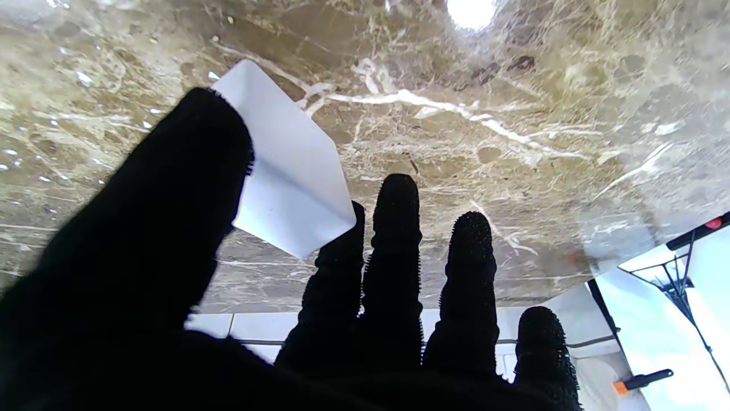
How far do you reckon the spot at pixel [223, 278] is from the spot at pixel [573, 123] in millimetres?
roughly 399 mm
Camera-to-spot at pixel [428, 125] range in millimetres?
roughly 187 mm
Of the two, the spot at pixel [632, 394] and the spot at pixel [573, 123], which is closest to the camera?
the spot at pixel [573, 123]
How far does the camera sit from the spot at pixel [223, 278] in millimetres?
roughly 396 mm
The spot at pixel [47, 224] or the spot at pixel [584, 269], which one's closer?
the spot at pixel [47, 224]
